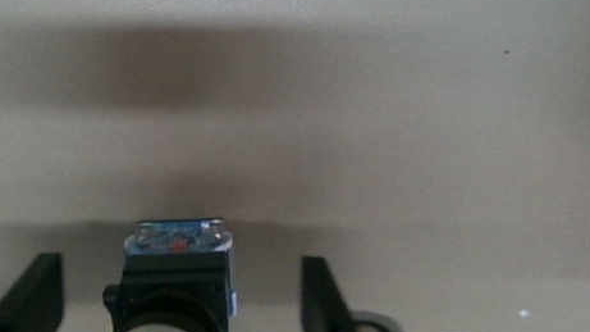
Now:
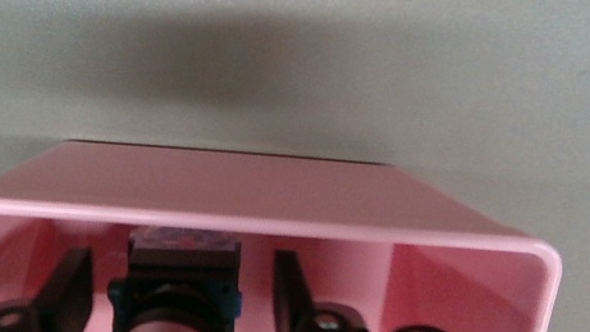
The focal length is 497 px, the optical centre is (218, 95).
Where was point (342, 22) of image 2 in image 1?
out of view
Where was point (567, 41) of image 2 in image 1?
out of view
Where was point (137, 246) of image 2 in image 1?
moved
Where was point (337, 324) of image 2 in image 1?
on the gripper
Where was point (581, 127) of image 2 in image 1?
out of view
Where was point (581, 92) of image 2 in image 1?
out of view
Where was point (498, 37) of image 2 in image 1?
out of view
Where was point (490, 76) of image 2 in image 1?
out of view
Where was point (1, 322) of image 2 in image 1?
on the gripper
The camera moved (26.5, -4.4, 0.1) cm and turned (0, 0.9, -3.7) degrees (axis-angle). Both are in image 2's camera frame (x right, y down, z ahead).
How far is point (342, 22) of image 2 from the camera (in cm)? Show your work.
Match in image 1: out of view, so can't triangulate
Depth by eye: about 16.9 cm
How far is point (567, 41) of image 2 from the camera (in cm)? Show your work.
Match in image 1: out of view, so can't triangulate
Depth by eye: about 17.3 cm
